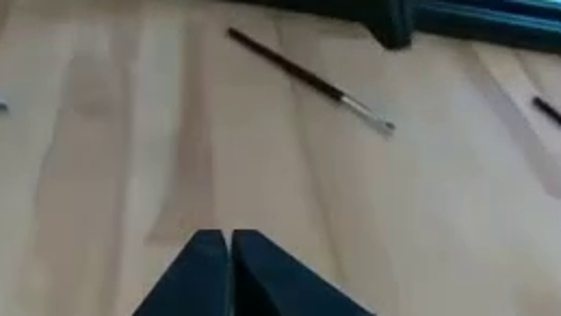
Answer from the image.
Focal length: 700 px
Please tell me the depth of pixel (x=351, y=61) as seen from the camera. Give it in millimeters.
Looks like 507 mm.
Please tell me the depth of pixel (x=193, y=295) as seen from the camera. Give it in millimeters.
Looks like 81 mm.
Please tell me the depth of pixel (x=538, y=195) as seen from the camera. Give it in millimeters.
Looks like 426 mm.
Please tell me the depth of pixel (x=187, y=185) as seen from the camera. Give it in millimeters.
Looks like 349 mm.
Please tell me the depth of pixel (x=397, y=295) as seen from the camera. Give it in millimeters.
Looks like 326 mm.
